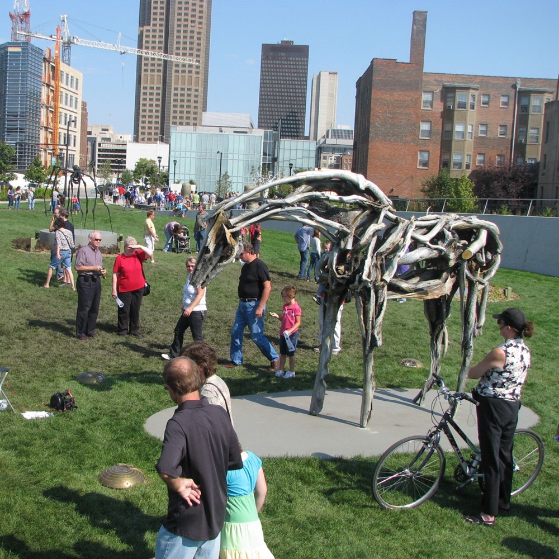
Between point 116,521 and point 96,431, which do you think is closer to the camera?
point 116,521

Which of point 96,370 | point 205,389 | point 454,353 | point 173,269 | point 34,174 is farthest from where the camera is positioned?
point 34,174

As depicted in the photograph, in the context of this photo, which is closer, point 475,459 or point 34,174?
point 475,459

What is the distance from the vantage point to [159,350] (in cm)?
1091

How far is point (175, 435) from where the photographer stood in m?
3.38

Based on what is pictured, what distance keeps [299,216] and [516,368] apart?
2813mm

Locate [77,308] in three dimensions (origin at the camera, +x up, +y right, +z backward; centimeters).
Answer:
(-53, -366, -1118)

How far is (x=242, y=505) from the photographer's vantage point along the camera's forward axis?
381 centimetres

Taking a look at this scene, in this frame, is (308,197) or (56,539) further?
(308,197)

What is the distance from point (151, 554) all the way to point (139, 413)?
118 inches

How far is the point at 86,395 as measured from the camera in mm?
8117

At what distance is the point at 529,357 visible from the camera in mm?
5711

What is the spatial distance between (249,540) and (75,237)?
15095 mm

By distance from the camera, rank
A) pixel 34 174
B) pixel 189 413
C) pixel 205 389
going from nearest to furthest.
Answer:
pixel 189 413
pixel 205 389
pixel 34 174

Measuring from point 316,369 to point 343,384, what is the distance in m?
0.94

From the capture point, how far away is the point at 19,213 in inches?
1110

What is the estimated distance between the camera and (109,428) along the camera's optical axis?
6.99 metres

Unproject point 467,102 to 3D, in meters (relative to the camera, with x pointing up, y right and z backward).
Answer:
(15.84, 16.73, -55.00)

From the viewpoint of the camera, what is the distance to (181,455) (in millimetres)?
3357

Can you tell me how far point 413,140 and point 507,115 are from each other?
30.7 ft

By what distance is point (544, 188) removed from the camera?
149 feet

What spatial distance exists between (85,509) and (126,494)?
15.5 inches

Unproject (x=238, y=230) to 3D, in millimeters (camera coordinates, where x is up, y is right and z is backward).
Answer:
(533, -443, -6645)
